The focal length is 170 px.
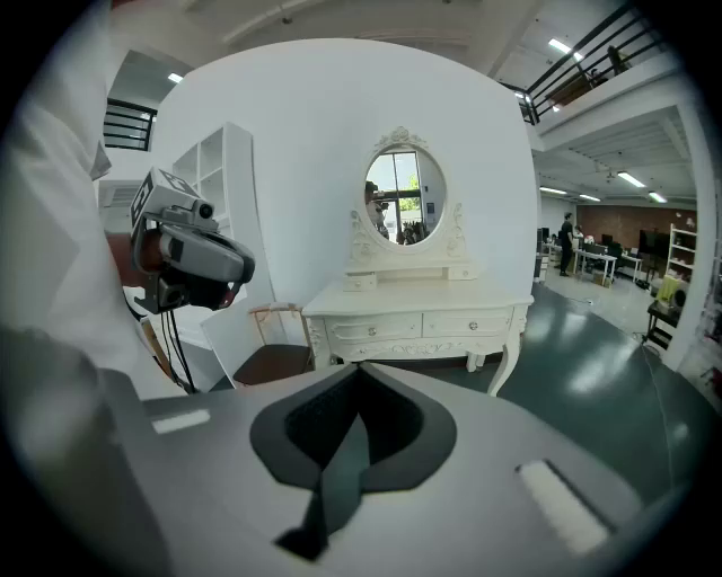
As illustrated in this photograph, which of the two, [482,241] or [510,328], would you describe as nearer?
[510,328]

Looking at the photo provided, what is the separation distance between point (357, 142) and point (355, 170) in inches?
7.03

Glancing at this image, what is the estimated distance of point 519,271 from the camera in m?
0.91

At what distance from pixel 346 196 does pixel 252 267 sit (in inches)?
35.45

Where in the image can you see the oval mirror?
[405,197]

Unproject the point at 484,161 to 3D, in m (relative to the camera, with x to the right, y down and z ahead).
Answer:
(0.728, -0.743, 0.744)

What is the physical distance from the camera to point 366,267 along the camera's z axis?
3.224ft

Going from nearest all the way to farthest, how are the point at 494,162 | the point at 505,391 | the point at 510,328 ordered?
1. the point at 510,328
2. the point at 494,162
3. the point at 505,391

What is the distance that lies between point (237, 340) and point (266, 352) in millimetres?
206

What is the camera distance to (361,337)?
684 mm

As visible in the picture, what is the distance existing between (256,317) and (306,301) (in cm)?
37.1

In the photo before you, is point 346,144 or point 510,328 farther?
point 346,144

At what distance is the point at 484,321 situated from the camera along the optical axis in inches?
22.87

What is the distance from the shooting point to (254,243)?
1.07 m

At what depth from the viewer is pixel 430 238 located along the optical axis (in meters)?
0.93

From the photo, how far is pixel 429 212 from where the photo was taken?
920 mm

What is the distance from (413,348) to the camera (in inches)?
26.26

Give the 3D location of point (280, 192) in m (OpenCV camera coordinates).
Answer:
(-0.553, -0.642, 1.005)

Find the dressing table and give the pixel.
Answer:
(420, 299)
